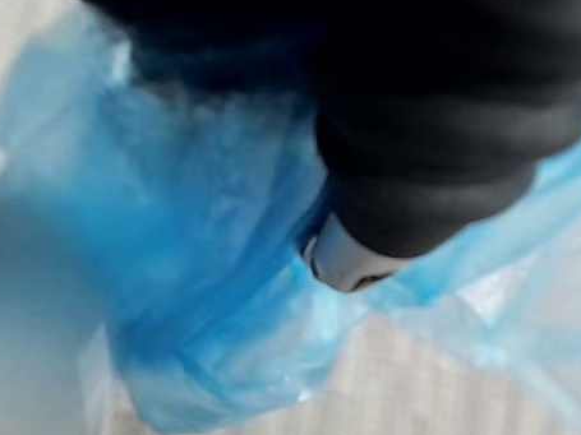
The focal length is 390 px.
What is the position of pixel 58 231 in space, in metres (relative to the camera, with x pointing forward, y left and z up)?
(0.114, 0.070, -0.004)

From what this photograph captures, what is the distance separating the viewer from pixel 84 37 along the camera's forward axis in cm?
11.4

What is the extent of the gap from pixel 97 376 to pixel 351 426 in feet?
2.338

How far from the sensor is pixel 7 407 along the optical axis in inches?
4.18

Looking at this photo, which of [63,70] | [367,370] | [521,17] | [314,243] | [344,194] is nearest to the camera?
[521,17]

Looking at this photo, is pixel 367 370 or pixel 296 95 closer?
pixel 296 95

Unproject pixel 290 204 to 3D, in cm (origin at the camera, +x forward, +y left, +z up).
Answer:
(10.5, 0.0, 0.4)

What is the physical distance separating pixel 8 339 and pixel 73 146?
2.58 inches

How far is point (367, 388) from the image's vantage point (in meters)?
0.737

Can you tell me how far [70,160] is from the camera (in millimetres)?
127

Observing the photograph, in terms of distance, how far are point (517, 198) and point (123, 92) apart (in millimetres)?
100

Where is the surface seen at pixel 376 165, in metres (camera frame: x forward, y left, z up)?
(0.062, -0.013, 0.008)

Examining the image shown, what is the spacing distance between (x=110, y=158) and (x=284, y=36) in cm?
6.6

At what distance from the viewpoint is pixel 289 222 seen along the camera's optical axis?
107 mm

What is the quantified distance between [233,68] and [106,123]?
4.7 centimetres

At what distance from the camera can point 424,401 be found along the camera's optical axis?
2.629ft

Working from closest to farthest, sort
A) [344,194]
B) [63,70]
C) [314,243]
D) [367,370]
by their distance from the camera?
[344,194] < [314,243] < [63,70] < [367,370]

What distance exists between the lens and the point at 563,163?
0.470 feet

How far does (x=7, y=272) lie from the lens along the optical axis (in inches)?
4.57

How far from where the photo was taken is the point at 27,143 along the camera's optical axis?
15.4cm

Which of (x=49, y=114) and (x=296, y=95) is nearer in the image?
(x=296, y=95)
